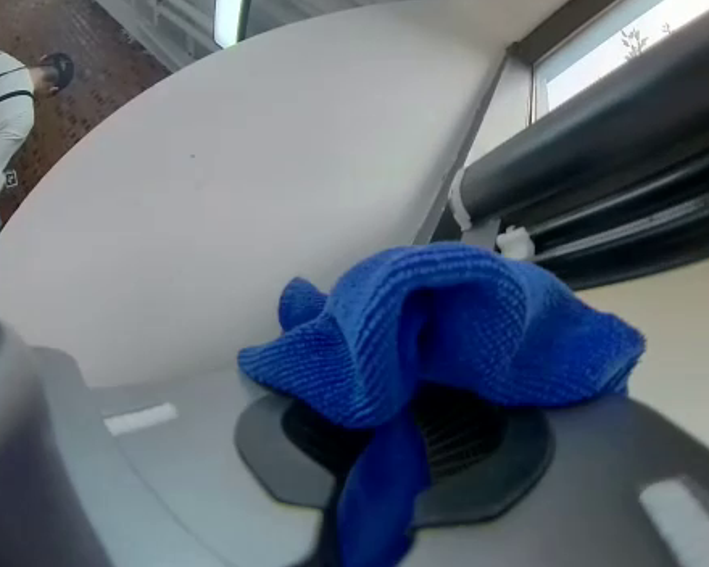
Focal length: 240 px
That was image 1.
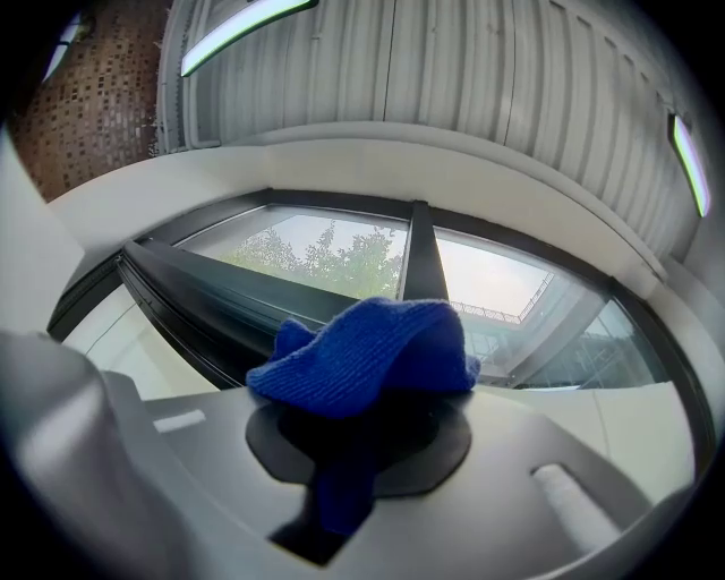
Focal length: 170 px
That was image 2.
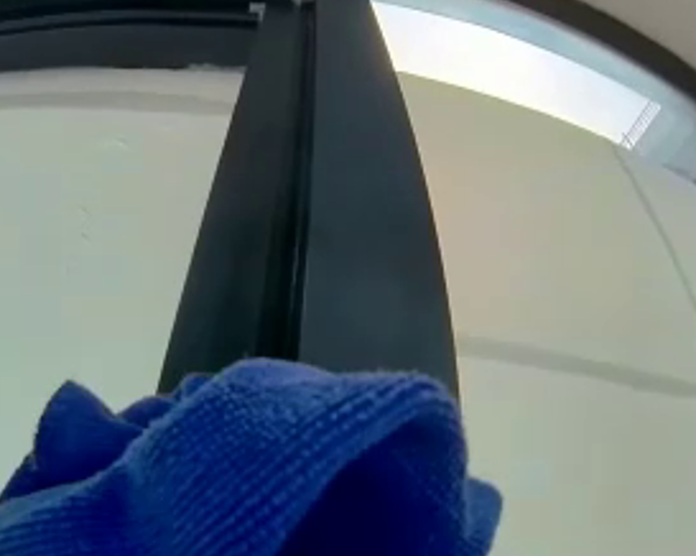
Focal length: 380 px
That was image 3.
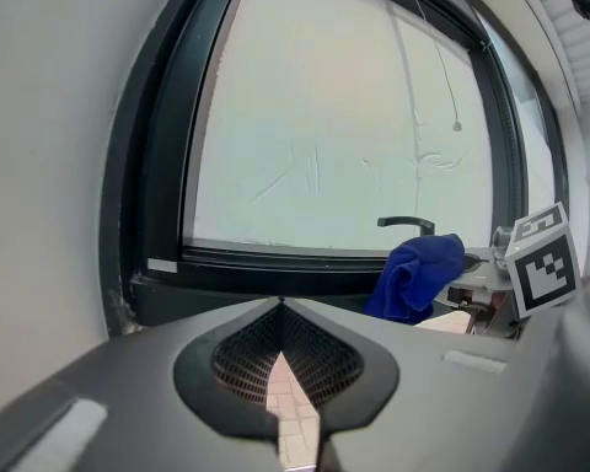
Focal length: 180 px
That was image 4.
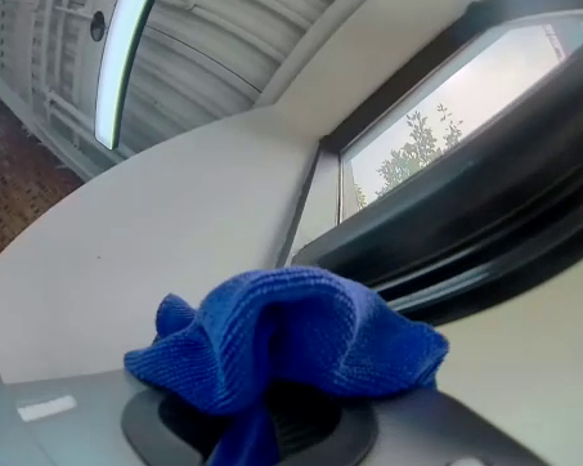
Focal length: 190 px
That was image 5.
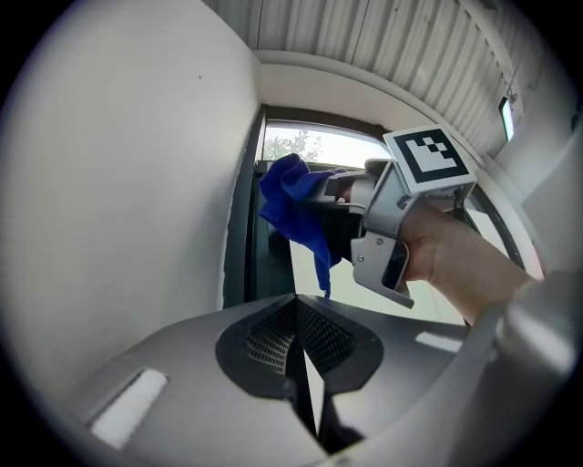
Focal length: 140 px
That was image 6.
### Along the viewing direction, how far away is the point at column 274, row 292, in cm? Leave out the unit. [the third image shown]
14.6

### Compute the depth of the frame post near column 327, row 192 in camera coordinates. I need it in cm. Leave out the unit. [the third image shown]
17.0

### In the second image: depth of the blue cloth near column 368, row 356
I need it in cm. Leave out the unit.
6.7

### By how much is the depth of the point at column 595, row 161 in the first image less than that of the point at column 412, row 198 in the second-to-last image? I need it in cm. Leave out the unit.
5.8

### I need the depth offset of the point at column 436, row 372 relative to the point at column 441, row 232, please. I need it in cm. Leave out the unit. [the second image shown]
-70.7

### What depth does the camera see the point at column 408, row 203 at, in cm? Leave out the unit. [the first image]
22.4

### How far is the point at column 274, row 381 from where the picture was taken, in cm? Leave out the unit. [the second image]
6.8

